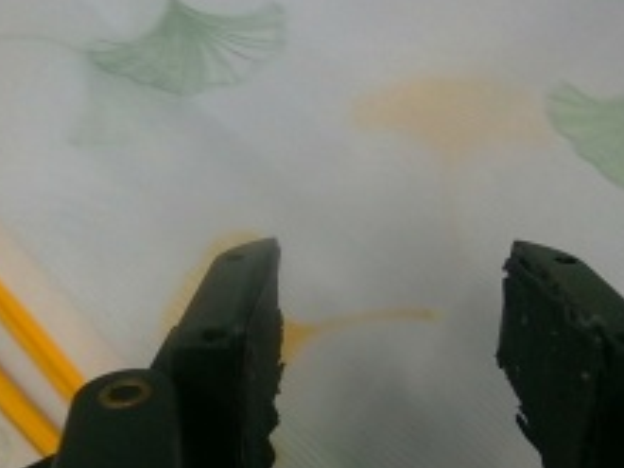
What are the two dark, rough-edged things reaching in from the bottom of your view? They are the jaws of my gripper.
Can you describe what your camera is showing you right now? I'm looking at a pale surface printed with fan-shaped leaves, some green and some yellowish. My two gripper jaws are open in the lower part of the view, with nothing held between them. Bright stripes run diagonally at the lower left edge.
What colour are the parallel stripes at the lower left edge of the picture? Yellow-orange
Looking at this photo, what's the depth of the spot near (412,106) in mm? around 176 mm
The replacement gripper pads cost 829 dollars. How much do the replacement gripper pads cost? 829 dollars
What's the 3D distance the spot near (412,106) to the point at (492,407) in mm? around 85 mm
